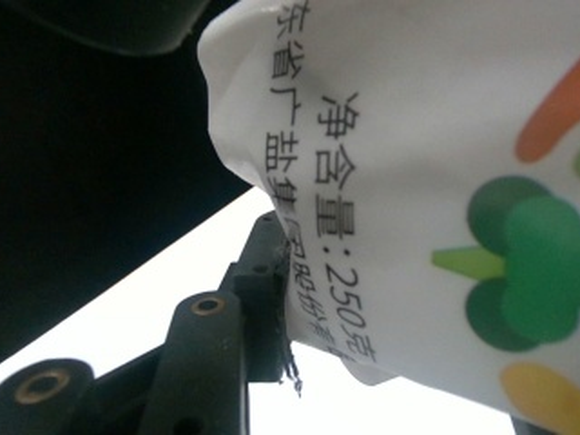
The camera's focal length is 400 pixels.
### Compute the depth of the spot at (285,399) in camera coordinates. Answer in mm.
About 222 millimeters.

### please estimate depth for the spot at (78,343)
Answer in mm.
Estimated at 323 millimeters.

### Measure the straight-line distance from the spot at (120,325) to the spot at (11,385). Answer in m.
Approximately 0.294 meters.

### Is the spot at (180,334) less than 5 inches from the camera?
yes

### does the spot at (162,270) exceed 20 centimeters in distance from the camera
yes

